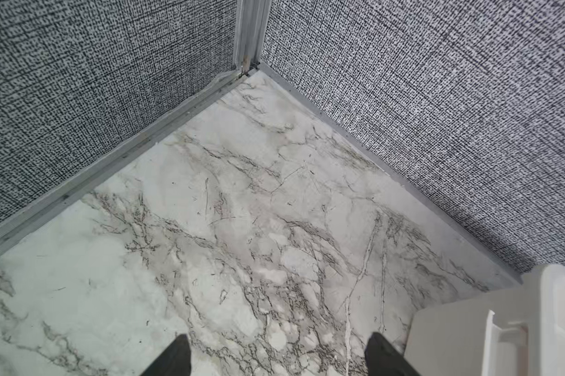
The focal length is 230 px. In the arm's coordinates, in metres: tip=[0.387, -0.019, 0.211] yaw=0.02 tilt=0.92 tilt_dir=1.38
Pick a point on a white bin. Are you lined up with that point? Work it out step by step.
White bin: pixel (505, 350)
Where the gripper would land if it went straight down: (227, 334)
Error right in the image ≈ 0.205 m
Error up in the image ≈ -0.009 m
Image right, in the arm's axes = (cos(yaw), sin(yaw)) = (cos(0.02), sin(0.02)) = (1.000, 0.020)
Image up, in the arm's axes = (-sin(yaw), cos(yaw)) = (-0.020, 1.000)
Move = error right × image right + error up × image up = 0.205 × (1.000, 0.020) + (-0.009) × (-0.020, 1.000) = (0.205, -0.005) m
Goal = tip + move = (0.387, -0.019) + (0.205, -0.005) = (0.592, -0.024) m
Length of the move = √(0.205² + (-0.005)²) = 0.205 m
Lined up (within 0.02 m)? 0.205 ≥ 0.02, so no
